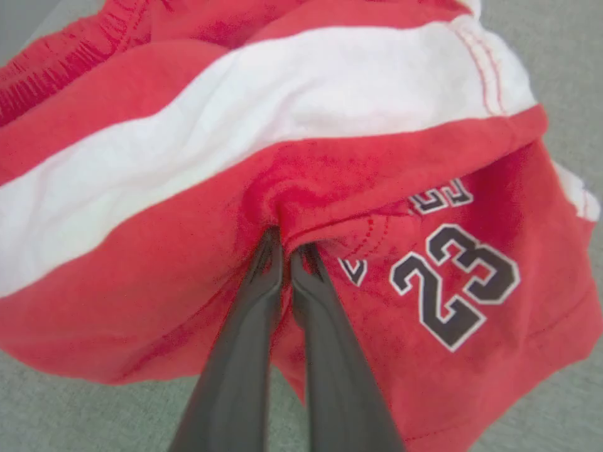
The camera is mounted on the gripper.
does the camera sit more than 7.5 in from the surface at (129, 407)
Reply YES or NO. NO
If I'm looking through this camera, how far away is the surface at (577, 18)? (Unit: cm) Close to 15.2 cm.
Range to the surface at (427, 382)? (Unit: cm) Estimated at 10.4 cm.
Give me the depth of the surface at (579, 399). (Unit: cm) The surface at (579, 399) sits about 11.2 cm away.
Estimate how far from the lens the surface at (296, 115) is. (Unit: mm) It's about 106 mm away.
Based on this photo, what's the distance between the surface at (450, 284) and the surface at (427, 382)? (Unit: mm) 35 mm
